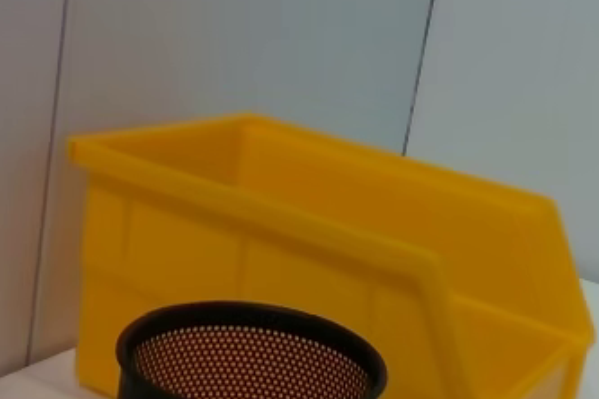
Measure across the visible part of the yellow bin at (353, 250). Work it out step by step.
Real span ≈ 23.4 cm
Opposite edges: (84, 247), (577, 388)
Apparent span = sqrt((577 - 84)^2 + (388 - 247)^2) = 513 px
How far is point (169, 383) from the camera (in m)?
0.36
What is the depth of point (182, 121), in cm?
59.4
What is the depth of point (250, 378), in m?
0.37
